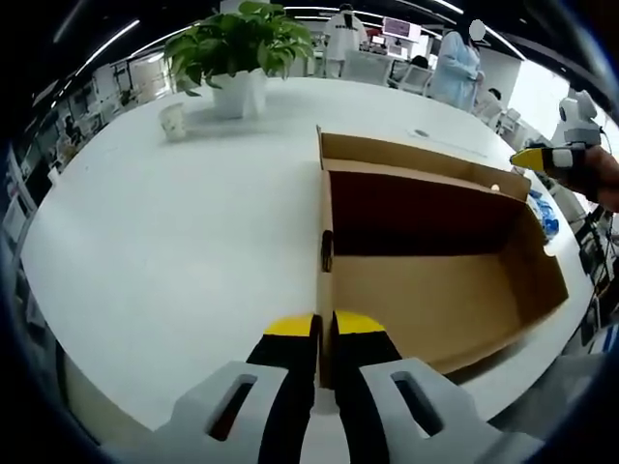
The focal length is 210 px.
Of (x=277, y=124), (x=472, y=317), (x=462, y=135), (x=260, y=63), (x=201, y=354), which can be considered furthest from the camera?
(x=462, y=135)

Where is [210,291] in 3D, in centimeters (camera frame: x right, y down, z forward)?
(-10.8, 6.7, 17.9)

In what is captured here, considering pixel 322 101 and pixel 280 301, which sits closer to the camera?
pixel 280 301

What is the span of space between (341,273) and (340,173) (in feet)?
0.317

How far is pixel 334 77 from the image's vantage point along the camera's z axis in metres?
1.664

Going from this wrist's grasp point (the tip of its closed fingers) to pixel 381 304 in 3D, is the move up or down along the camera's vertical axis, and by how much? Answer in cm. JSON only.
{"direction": "down", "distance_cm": 2.6}

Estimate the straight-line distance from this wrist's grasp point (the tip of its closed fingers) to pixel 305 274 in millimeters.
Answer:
77

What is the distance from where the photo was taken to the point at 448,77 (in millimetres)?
1016

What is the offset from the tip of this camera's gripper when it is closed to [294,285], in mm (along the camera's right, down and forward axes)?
(-20, 9, 68)

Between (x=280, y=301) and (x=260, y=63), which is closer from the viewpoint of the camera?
(x=280, y=301)

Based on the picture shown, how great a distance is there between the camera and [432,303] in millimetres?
178

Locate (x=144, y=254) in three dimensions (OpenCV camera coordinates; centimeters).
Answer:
(-22.5, 3.9, 19.4)

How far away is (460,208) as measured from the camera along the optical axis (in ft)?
0.625

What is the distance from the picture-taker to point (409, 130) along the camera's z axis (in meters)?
0.459

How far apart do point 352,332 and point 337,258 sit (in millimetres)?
126

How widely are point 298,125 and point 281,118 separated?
0.059m

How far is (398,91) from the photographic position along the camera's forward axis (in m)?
0.800

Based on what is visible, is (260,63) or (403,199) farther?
(260,63)

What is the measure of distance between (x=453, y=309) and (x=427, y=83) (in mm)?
2925

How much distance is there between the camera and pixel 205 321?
0.522 ft

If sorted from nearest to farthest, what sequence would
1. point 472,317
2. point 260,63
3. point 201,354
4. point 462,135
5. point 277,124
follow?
point 201,354
point 472,317
point 260,63
point 277,124
point 462,135

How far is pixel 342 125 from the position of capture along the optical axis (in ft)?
1.411

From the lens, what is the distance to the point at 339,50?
1.778 m

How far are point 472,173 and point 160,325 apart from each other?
0.531 m

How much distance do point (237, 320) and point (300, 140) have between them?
12.80 inches

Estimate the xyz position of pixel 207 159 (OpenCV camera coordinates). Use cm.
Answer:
(-20.0, -11.7, 32.1)

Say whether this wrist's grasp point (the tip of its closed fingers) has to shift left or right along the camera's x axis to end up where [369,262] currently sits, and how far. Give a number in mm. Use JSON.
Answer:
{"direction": "right", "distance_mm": 57}
